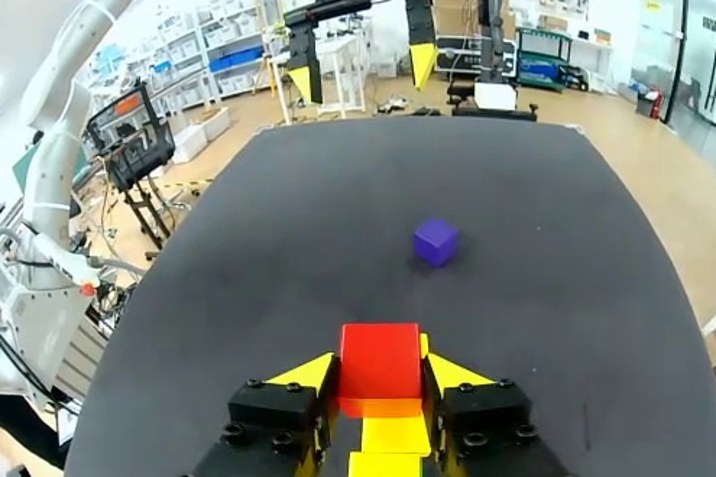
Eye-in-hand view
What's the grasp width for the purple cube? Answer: Best guess: 4.2 cm.
